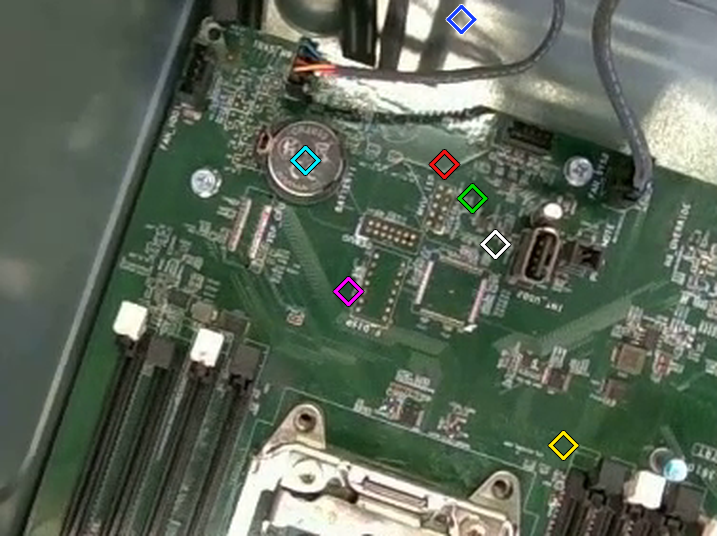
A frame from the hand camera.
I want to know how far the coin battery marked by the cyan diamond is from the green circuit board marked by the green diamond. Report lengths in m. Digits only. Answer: 0.046
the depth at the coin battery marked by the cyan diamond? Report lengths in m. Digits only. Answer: 0.198
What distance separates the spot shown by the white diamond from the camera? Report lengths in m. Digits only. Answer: 0.205
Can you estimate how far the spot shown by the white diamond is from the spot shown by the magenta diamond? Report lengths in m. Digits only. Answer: 0.041
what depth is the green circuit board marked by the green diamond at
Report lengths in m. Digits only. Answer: 0.205
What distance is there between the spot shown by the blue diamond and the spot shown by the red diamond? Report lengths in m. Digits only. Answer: 0.048
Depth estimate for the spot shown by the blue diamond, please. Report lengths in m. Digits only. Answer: 0.222
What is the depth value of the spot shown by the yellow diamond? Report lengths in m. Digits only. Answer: 0.204
